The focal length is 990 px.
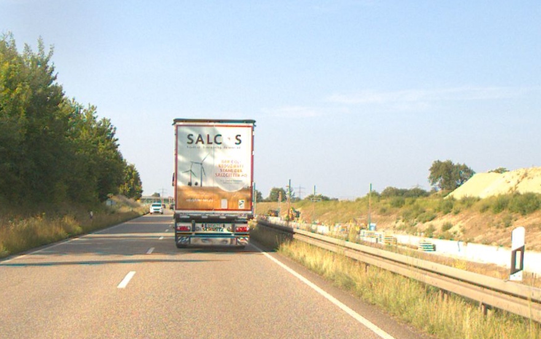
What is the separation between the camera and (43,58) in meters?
64.9

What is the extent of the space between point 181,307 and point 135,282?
171 inches

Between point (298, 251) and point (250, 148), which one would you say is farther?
point (250, 148)

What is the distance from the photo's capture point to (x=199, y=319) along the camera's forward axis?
43.8 ft

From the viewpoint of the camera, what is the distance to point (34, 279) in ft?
64.9

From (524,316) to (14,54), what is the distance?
53735 mm

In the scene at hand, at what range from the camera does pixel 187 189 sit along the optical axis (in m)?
30.7

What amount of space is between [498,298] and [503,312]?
37.0 inches

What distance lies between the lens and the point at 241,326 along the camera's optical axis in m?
12.6

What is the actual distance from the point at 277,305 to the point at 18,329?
14.8 feet

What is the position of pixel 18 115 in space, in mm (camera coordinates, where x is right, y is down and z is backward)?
(-12539, -2523, -48770)

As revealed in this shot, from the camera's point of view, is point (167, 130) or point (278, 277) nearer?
point (278, 277)

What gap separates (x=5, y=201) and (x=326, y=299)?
37776 millimetres

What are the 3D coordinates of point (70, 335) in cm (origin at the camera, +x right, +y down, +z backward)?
(-235, 185, -1151)

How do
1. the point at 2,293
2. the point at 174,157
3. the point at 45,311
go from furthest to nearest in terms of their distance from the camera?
the point at 174,157 → the point at 2,293 → the point at 45,311

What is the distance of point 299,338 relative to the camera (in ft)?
37.7

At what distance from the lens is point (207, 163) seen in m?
30.8

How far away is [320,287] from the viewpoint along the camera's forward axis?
61.9ft

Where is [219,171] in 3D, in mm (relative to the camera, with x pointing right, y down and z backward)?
(-1588, 68, -30842)

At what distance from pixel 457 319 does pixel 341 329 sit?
143cm

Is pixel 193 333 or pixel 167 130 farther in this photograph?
pixel 167 130

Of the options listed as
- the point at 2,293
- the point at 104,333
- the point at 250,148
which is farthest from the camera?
the point at 250,148

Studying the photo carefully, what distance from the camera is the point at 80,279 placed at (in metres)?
19.9
